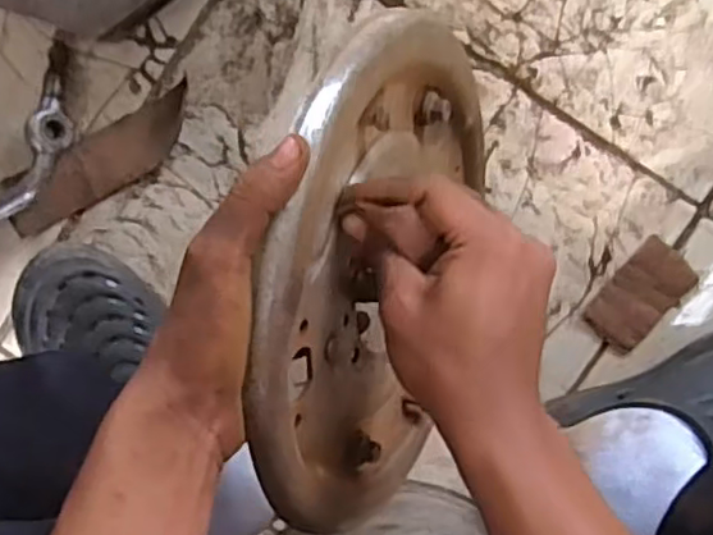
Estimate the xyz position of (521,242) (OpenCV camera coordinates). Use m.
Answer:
(0.077, -0.012, 0.374)

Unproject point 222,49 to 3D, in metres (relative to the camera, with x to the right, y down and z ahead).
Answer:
(-0.103, -0.167, 0.615)

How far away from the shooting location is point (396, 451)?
1.730ft

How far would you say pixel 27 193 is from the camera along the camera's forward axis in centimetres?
60.0

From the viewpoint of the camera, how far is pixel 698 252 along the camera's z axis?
0.621m

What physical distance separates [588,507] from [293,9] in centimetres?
42.5

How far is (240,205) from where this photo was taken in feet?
1.088

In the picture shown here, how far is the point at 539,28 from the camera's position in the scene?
604 mm

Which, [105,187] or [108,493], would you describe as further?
[105,187]

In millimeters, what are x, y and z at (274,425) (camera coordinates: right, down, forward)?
(-38, 73, 371)

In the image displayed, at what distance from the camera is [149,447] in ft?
1.085

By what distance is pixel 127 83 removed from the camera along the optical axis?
62.0 cm

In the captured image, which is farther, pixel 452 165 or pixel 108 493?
pixel 452 165

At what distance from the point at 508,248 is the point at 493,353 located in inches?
1.89

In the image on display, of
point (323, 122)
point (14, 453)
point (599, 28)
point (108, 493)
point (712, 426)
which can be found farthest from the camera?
point (599, 28)

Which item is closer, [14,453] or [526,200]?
[14,453]

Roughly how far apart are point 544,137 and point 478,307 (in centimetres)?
29.7

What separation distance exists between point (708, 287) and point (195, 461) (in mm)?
443

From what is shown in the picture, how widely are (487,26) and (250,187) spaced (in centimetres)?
34.1

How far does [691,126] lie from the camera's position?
1.990 feet

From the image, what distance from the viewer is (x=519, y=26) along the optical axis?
0.604 metres

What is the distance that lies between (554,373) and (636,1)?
0.947 ft

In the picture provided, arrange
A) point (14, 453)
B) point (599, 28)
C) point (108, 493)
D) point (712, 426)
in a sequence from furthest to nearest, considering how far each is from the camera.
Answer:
point (599, 28) → point (712, 426) → point (14, 453) → point (108, 493)
